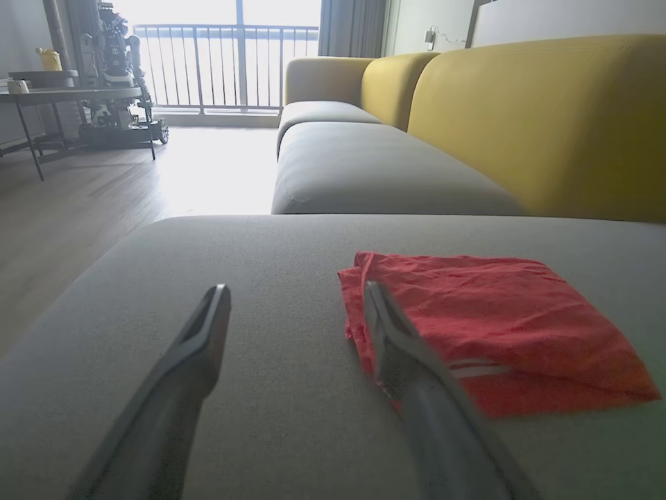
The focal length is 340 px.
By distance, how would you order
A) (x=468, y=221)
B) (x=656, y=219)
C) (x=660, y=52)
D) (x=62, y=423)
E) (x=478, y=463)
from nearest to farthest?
(x=478, y=463) → (x=62, y=423) → (x=468, y=221) → (x=660, y=52) → (x=656, y=219)

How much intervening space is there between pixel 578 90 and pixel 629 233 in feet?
1.152

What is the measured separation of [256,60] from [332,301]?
12.957 ft

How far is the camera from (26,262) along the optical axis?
1036mm

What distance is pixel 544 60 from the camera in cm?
85.1

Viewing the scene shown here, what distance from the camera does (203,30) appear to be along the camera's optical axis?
340.7cm

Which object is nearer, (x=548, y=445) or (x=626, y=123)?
(x=548, y=445)

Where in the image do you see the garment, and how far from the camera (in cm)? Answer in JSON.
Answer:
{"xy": [496, 332], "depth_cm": 25.1}

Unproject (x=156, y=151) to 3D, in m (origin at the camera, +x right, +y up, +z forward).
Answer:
(-1.356, 0.760, 2.503)

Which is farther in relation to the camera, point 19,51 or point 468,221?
point 19,51

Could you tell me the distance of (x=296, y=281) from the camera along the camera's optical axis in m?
0.360

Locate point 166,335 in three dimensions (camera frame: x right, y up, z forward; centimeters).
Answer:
(-14.6, -7.5, 28.1)

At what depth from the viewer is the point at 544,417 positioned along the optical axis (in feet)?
0.816

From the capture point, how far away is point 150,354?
0.261 meters

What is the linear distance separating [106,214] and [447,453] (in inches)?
67.68

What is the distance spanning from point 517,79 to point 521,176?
260mm

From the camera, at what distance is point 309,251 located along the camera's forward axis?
423 millimetres

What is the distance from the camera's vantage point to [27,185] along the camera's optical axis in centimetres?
167.5
